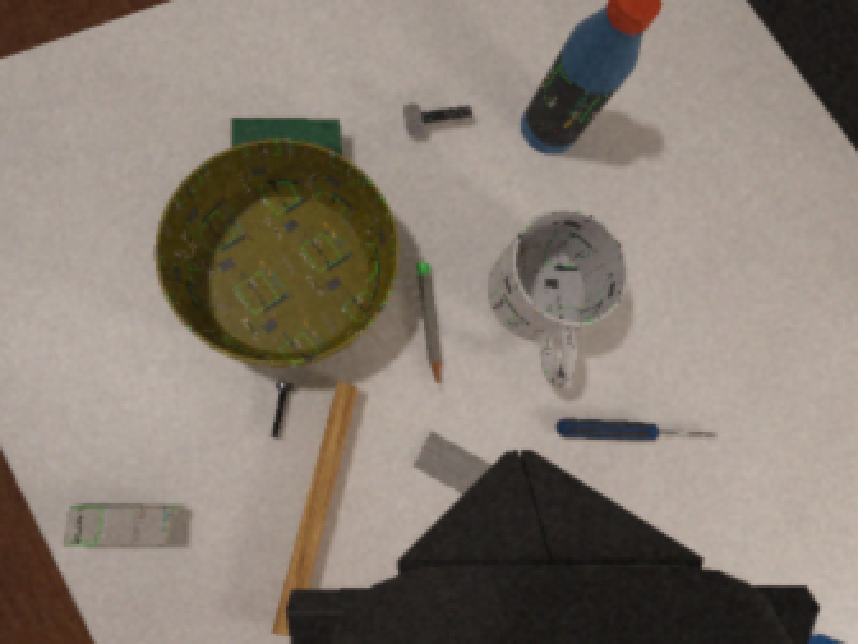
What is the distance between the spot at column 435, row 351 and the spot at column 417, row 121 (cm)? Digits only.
18
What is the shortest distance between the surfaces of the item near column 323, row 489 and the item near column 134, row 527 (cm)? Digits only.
7
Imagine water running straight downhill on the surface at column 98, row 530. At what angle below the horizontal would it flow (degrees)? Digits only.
1
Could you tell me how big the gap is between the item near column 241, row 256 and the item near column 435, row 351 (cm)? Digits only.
3
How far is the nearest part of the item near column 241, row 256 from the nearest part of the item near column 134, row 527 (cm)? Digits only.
9
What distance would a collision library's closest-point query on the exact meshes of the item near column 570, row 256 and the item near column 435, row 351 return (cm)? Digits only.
4
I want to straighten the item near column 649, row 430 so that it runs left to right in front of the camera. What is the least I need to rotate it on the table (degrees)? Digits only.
2
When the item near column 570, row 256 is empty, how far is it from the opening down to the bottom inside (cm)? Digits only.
6
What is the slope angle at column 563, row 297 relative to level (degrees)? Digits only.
0
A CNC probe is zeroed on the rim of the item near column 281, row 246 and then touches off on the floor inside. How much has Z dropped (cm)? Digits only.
6
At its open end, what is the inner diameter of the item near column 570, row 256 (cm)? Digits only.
8
